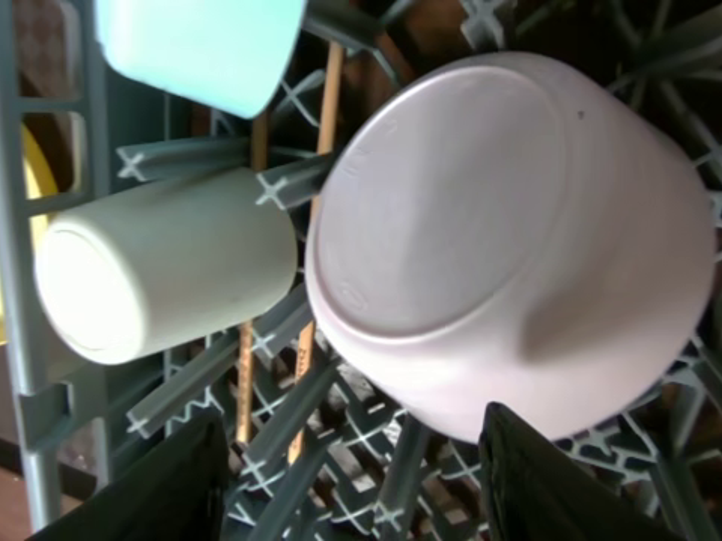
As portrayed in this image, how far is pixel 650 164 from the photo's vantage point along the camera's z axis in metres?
0.12

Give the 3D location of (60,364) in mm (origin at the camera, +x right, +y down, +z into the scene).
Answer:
(-134, 42, 211)

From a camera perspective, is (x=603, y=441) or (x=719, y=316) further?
(x=603, y=441)

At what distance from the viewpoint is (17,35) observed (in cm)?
26.3

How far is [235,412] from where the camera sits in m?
0.28

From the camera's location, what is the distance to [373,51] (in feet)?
0.66

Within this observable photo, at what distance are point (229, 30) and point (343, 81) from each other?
3.56 inches

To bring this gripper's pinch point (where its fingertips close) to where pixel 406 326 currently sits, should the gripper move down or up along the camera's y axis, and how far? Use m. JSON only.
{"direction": "up", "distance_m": 0.020}

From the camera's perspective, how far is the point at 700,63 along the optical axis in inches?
6.64

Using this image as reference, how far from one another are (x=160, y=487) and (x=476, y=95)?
0.12 metres

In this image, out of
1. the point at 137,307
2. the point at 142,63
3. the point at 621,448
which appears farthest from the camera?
the point at 621,448

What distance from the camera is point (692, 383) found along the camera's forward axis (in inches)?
7.95

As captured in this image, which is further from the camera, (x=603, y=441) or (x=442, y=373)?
(x=603, y=441)

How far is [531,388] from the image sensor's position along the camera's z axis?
0.389 feet

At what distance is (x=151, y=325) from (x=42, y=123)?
191mm

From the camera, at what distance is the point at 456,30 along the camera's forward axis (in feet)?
0.65

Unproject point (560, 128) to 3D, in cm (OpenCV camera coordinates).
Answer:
(4.6, -3.3, 11.4)

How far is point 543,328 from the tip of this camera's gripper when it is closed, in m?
0.05

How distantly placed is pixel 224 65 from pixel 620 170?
0.348 feet

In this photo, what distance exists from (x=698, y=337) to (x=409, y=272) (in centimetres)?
14.2

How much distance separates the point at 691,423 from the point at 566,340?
139mm

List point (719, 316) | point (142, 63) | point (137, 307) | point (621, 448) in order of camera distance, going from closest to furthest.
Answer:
point (142, 63), point (137, 307), point (719, 316), point (621, 448)

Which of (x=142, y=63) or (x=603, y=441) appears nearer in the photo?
(x=142, y=63)

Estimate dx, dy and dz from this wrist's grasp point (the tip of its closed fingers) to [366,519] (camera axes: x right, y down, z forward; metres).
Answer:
(0.006, 0.100, 0.169)

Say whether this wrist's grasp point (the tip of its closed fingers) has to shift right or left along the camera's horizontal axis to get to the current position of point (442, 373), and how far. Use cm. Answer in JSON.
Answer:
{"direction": "right", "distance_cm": 2.4}

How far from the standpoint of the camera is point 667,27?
6.78 inches

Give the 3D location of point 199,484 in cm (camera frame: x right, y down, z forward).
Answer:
(-2.6, 3.4, 7.6)
